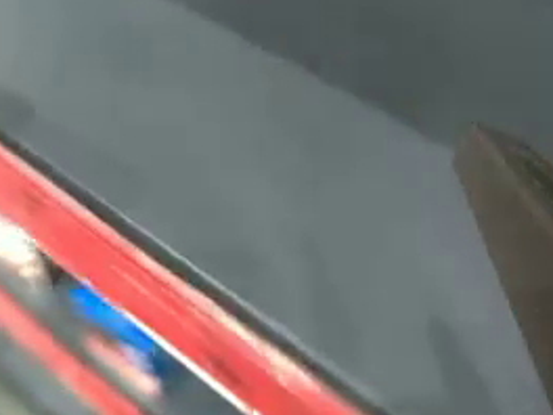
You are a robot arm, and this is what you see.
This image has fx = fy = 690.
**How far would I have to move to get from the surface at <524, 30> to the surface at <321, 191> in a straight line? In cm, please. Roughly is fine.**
16 centimeters

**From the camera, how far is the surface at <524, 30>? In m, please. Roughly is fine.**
0.41 meters

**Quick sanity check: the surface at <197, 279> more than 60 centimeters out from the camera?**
no

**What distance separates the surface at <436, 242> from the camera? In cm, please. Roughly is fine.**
34 centimeters

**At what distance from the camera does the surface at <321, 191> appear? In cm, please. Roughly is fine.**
35 centimeters

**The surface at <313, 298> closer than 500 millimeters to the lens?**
yes

